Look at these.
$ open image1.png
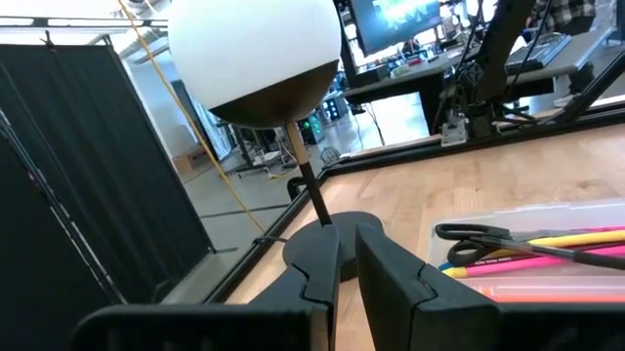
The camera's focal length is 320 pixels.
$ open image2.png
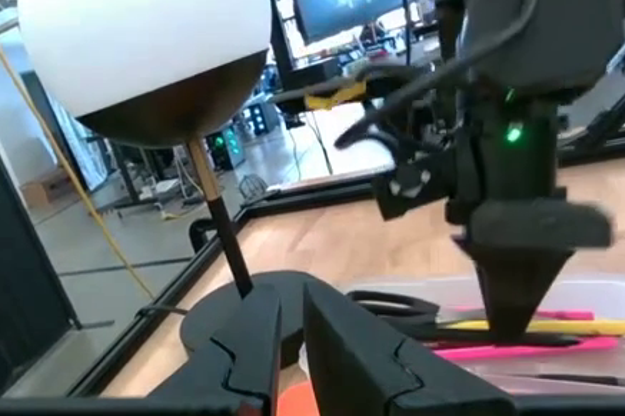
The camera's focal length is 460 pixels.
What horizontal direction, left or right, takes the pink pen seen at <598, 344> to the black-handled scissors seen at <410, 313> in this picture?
left
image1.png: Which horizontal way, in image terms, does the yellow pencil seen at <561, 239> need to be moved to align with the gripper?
left
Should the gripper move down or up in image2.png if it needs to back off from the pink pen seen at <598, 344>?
up
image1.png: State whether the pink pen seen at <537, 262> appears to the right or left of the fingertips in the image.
right
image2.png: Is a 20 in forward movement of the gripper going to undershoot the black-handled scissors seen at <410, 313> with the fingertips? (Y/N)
N
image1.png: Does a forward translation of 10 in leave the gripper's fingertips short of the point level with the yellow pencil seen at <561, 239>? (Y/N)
N
